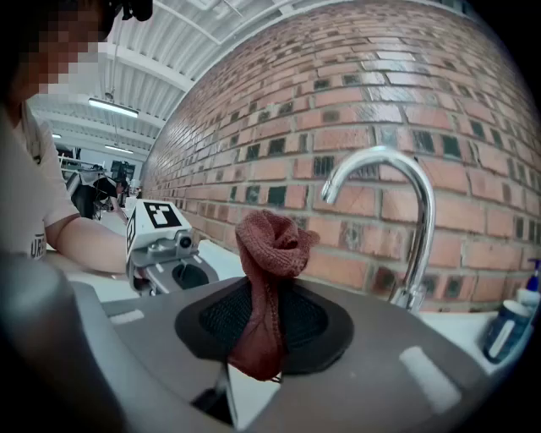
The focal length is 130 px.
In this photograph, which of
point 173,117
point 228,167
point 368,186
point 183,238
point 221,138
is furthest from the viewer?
point 173,117

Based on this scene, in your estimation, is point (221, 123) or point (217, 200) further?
point (221, 123)

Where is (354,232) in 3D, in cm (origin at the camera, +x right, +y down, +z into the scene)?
(14.5, 3.1, 19.4)

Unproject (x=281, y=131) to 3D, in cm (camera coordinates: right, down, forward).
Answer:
(3.1, -20.9, 29.1)

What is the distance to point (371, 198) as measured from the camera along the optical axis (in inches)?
7.15

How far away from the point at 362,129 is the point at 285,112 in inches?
7.93

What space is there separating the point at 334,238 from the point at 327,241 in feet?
0.04

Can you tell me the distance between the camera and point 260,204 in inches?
12.14

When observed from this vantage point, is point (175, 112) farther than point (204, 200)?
Yes

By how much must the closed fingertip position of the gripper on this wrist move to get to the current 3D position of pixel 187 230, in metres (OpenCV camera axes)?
(-0.118, -0.028, 0.067)

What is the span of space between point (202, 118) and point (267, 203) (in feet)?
2.46

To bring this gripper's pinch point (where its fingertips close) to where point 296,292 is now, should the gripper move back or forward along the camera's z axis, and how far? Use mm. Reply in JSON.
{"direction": "back", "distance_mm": 32}

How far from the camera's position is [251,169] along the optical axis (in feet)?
1.10

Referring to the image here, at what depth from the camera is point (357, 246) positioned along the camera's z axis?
0.19 m

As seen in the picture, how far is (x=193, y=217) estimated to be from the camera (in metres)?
0.50

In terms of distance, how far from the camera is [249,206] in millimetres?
327

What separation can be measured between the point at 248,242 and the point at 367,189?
0.22m

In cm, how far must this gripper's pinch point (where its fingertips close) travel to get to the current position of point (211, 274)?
10.0

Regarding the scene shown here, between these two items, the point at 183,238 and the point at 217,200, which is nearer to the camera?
the point at 183,238

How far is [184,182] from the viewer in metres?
0.61

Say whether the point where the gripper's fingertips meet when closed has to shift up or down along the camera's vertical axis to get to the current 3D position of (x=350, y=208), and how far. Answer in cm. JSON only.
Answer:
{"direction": "up", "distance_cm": 6.3}

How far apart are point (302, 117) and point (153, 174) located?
2314mm

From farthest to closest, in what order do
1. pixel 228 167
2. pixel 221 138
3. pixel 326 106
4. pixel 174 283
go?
pixel 221 138 → pixel 228 167 → pixel 326 106 → pixel 174 283

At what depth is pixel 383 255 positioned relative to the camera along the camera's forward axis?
0.535 ft

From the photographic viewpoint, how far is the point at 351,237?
0.643 ft

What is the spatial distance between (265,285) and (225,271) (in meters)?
0.28

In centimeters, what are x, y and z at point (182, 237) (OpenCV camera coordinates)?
(-12.2, 3.2, 15.7)
